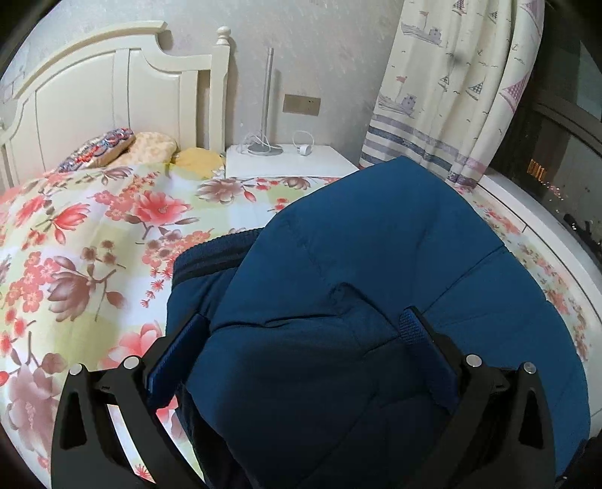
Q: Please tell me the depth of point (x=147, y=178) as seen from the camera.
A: I'd estimate 28.7 cm.
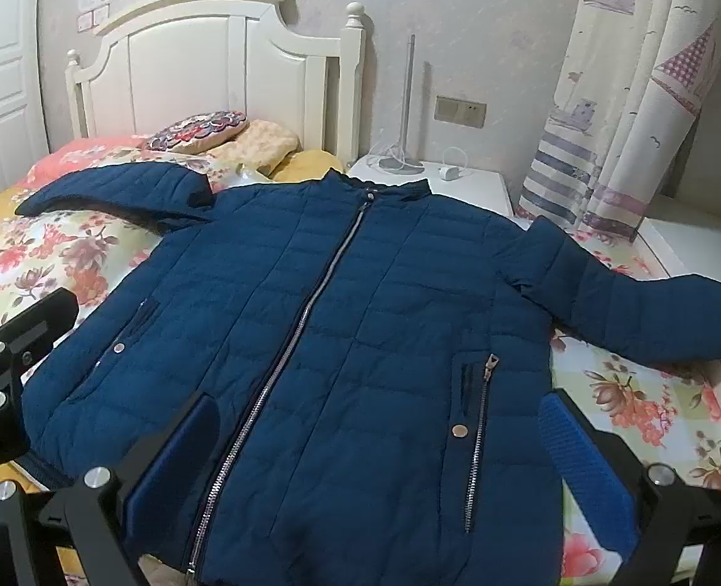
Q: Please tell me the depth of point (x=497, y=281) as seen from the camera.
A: I'd estimate 47.1 cm.
